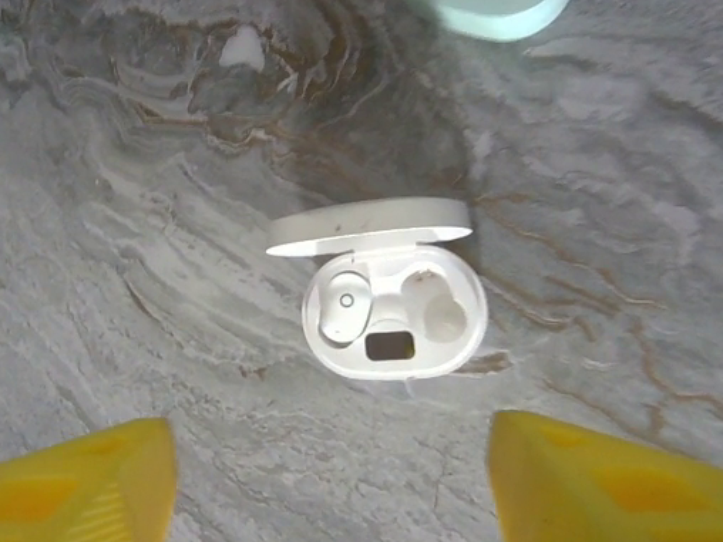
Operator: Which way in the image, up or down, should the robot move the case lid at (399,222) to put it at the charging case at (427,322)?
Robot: down
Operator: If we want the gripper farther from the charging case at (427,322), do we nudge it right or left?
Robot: left
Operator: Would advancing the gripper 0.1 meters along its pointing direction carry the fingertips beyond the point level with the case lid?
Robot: yes
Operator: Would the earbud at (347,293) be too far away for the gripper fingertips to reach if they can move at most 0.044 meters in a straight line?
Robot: yes
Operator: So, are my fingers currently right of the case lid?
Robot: no
